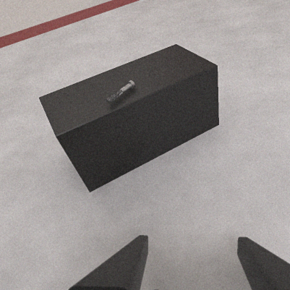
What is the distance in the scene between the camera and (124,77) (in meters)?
0.23

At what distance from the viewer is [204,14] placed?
508 mm

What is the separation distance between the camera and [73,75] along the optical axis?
1.362 feet

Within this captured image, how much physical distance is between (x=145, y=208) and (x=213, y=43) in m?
0.31

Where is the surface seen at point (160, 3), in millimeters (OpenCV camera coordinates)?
(38, -326, 620)

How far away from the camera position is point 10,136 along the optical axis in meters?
0.32

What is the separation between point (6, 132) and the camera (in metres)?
0.33

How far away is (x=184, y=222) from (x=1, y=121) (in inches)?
11.01

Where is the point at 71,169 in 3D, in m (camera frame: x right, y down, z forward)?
(-0.069, 0.023, 0.258)

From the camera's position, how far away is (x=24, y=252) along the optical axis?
0.20m

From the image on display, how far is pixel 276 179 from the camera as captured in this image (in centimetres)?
19.4

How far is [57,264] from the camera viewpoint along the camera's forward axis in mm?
186

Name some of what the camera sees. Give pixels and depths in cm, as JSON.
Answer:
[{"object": "bolt", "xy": [121, 91], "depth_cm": 20.6}, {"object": "box", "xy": [136, 116], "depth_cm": 20.7}]
